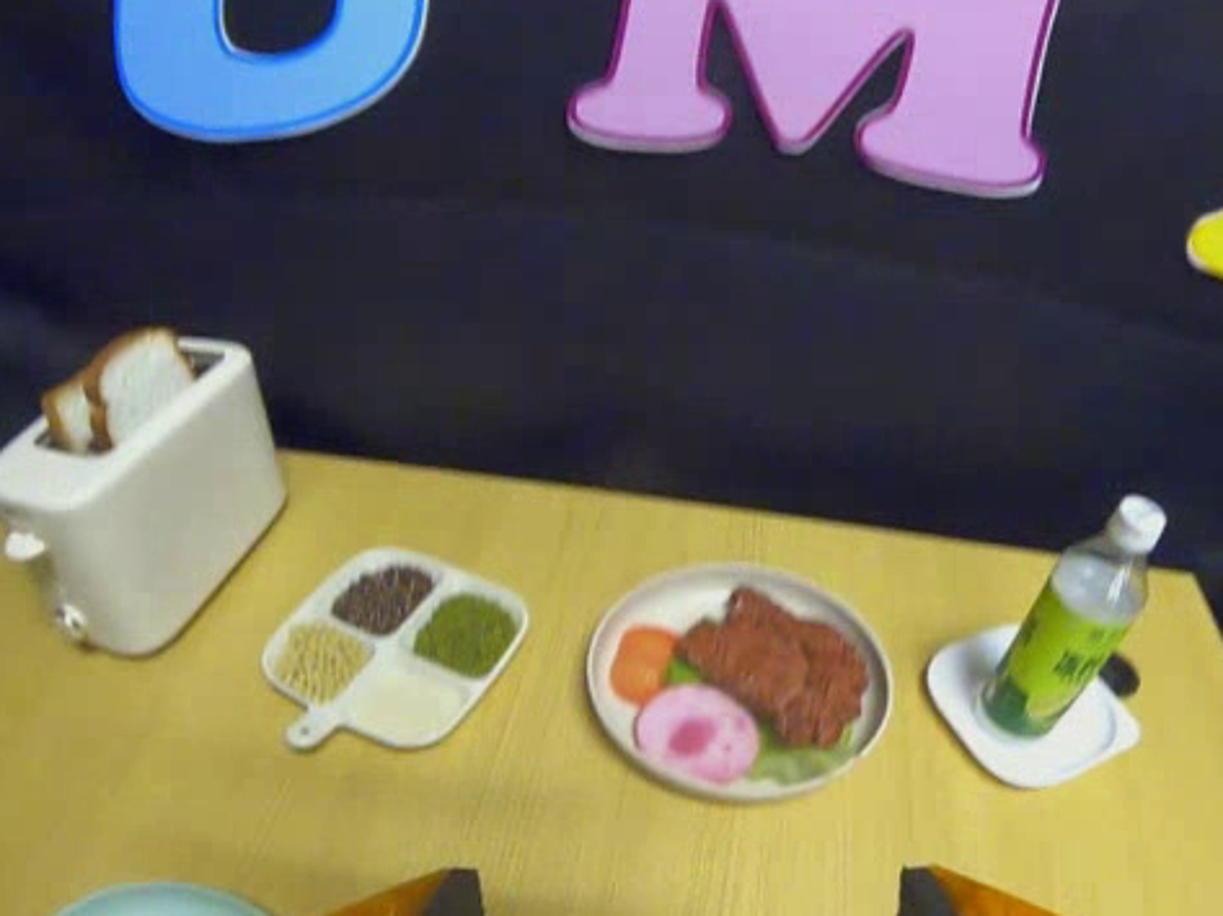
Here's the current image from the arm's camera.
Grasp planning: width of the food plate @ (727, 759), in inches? About 7.8 in.
